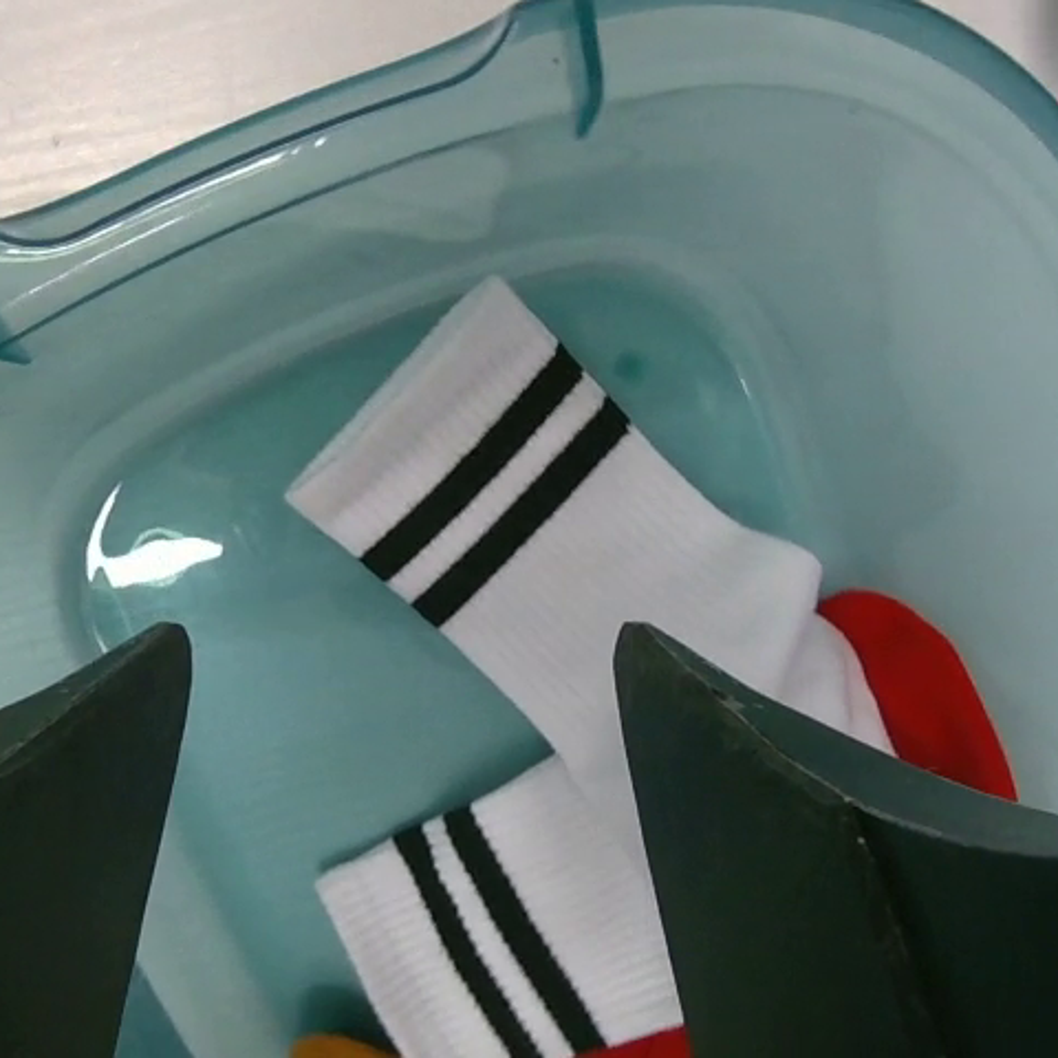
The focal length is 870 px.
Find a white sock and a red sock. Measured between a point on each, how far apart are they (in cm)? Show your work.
White sock: at (492, 486), depth ≈ 22.1 cm
Red sock: at (942, 732), depth ≈ 21.8 cm
Gap in the image plane ≈ 13.0 cm
Depth gap = 22.1 - 21.8 = 0.3 cm
Straight-line distance = sqrt(gap in the image plane^2 + depth gap^2) = sqrt(13.0^2 + 0.3^2) = 13.0 cm
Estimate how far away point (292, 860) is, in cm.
23.9
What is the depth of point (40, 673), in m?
0.225
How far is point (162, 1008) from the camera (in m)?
0.226
